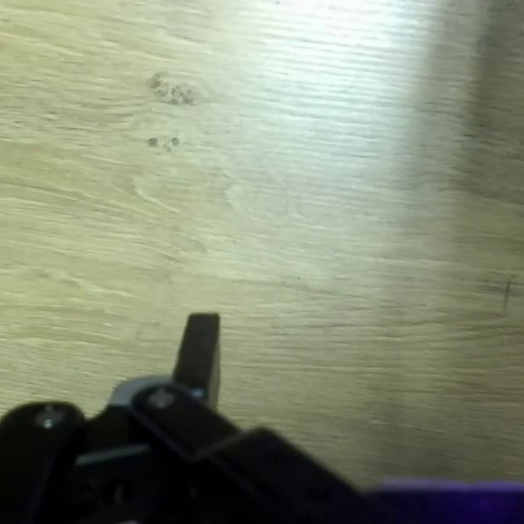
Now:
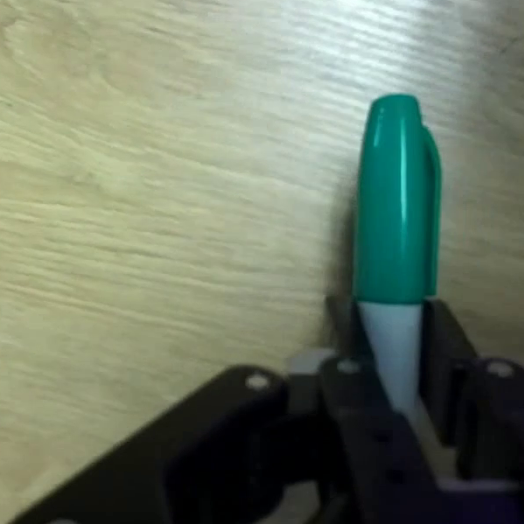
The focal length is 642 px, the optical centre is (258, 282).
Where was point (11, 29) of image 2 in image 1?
[229, 191]
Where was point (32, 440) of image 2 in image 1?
hidden
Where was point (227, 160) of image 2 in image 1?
[391, 252]
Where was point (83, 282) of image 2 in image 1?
[303, 351]
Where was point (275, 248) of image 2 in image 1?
[433, 305]
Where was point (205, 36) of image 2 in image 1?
[364, 174]
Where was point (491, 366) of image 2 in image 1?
on the gripper
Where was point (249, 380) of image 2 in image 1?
on the gripper
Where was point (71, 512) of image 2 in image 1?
on the gripper
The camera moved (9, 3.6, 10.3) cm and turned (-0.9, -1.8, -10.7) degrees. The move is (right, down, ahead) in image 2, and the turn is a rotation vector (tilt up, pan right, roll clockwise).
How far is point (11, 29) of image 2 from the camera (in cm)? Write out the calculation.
Match in image 1: (229, 191)
Lens distortion: small
With the camera's turn undone = (229, 191) rotated by (0.9, 1.8, 10.7) degrees = (267, 179)
Shift in x = 267 - 11 = 256 px
Pixels from centre = 267 - 258 = 9 px
Depth = (focal length * move right - pixels from centre * move ahead) / shift = (642 * 9 - 9 * 10.3) / 256 = (5778 - 92.7) / 256 = 5685.3 / 256 = 22.2 cm
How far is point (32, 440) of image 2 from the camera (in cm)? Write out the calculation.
Match in image 1: hidden, so can't triangulate
Depth: about 24.3 cm
